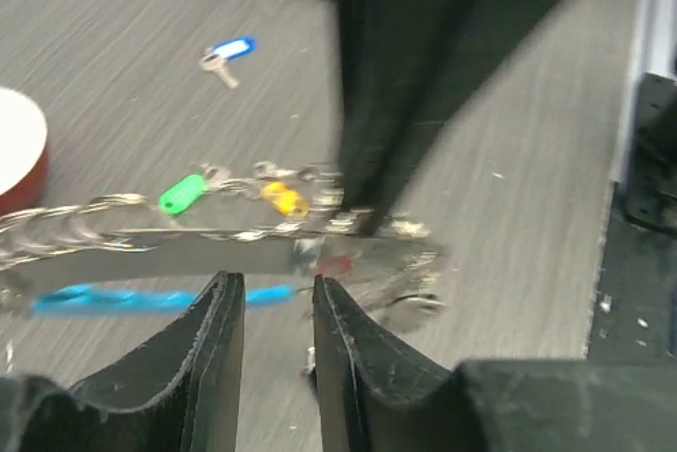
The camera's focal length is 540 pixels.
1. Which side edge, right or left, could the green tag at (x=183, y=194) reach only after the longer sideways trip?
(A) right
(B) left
(A) right
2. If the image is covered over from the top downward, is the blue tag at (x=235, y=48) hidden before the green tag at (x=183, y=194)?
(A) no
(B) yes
(B) yes
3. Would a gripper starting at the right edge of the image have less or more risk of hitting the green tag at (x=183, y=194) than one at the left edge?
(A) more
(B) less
(B) less
